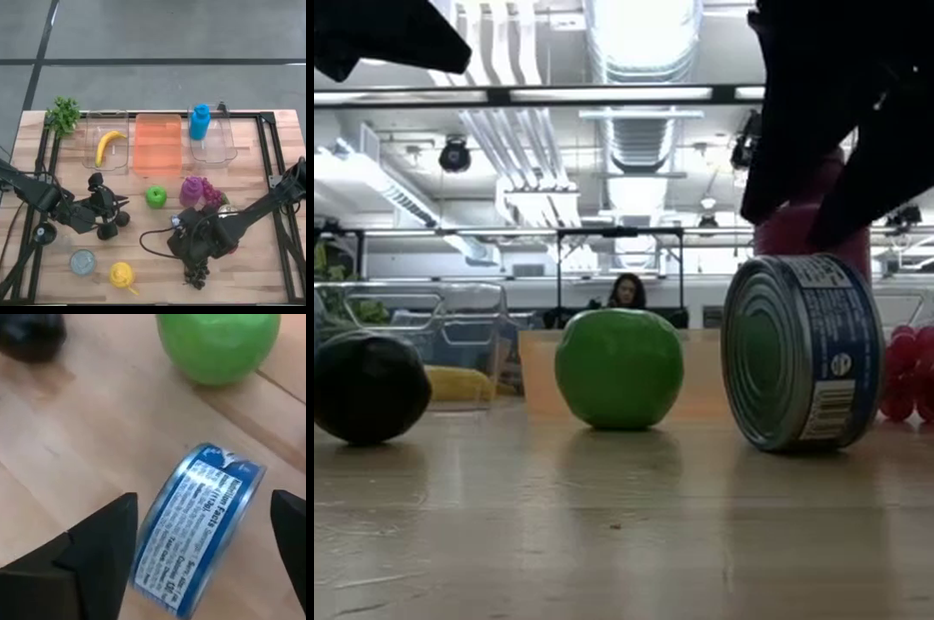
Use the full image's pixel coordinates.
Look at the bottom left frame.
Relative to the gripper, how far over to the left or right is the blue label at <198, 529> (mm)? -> 4 mm left.
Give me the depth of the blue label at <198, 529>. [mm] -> Roughly 119 mm.
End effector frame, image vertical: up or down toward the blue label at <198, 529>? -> Down.
